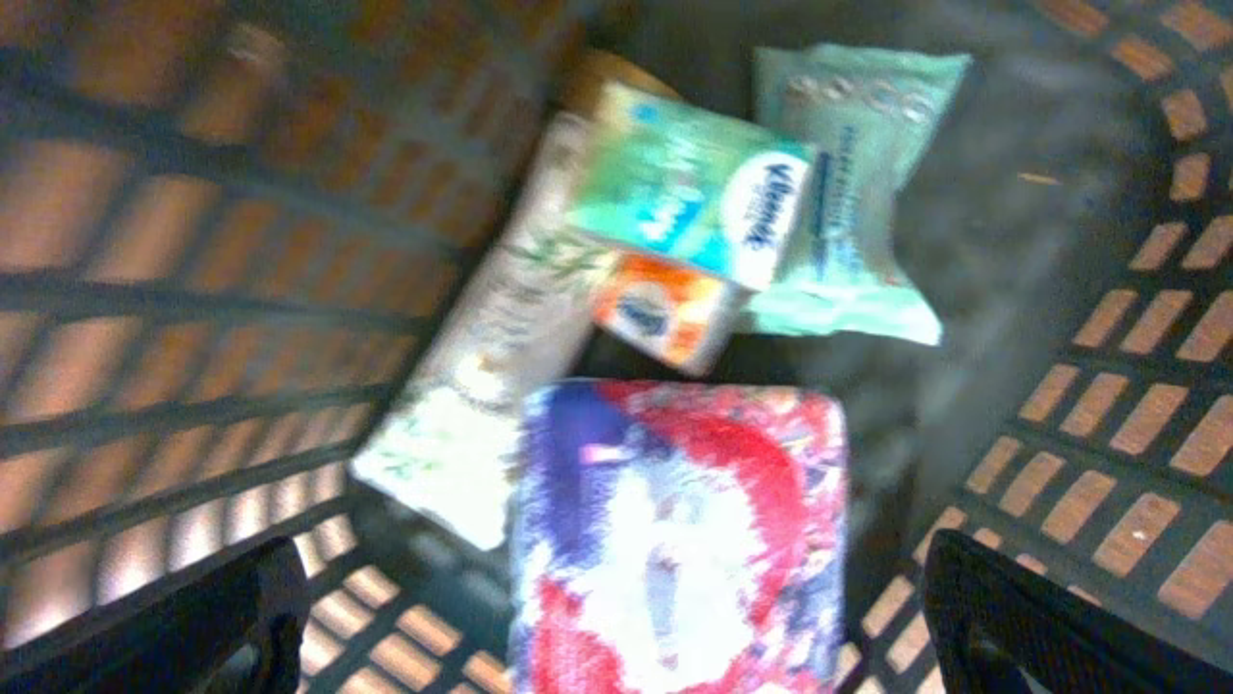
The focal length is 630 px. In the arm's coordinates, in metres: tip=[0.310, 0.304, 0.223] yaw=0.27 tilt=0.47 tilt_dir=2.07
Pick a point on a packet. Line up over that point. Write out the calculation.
Packet: at (858, 99)
Spot straight below the gripper: (658, 442)
Offset right in the image ≈ 0.075 m
Offset up in the image ≈ 0.131 m
Image right, in the arm's axes = (cos(yaw), sin(yaw)) = (cos(0.27), sin(0.27)) = (0.964, 0.267)
Image up, in the arm's axes = (-sin(yaw), cos(yaw)) = (-0.267, 0.964)
Move = offset right · image right + offset up · image up = 0.075 · (0.964, 0.267) + 0.131 · (-0.267, 0.964) = (0.037, 0.146) m
Target = tip + move = (0.310, 0.304) + (0.037, 0.146) = (0.347, 0.450) m
Length of the move = √(0.037² + 0.146²) = 0.151 m
Lined up before moving (within 0.02 m)? 0.151 ≥ 0.02, so no
